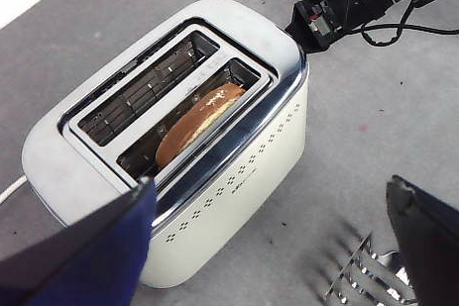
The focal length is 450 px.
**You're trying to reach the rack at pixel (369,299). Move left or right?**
Right

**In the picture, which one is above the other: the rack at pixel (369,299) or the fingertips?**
The fingertips

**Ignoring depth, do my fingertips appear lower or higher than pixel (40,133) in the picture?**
Lower

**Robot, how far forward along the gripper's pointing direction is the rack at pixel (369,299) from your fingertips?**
Approx. 25.2 cm

